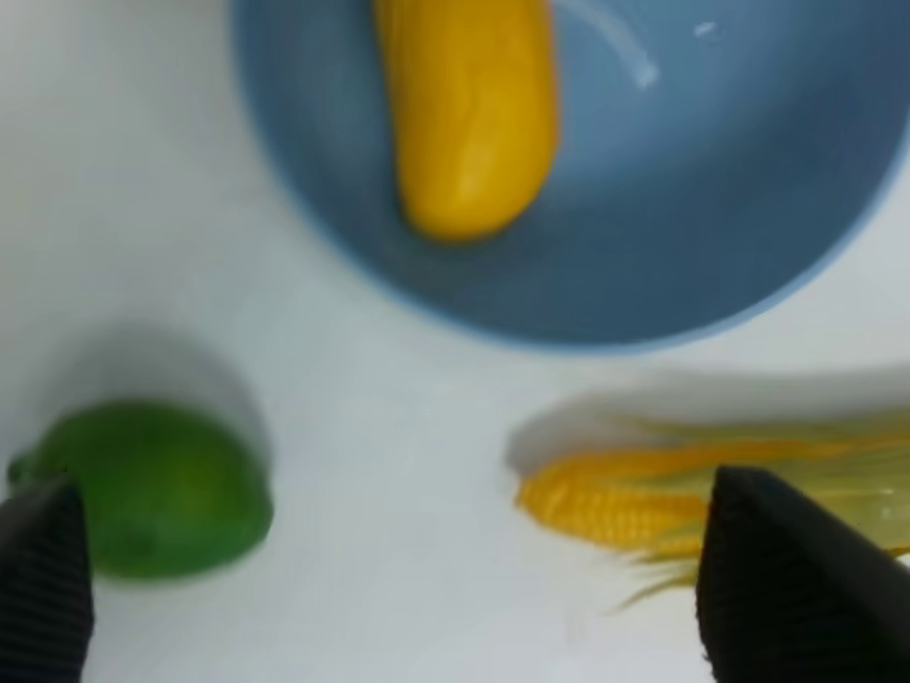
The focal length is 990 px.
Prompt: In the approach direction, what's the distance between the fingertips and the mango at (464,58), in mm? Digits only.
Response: 188

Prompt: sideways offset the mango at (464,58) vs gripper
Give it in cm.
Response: right 2.0

